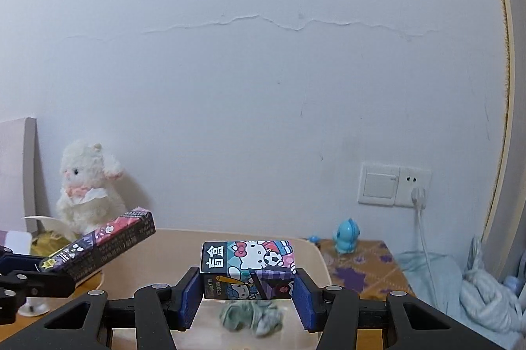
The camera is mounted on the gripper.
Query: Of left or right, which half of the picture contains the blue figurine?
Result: Right
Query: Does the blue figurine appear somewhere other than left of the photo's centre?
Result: Yes
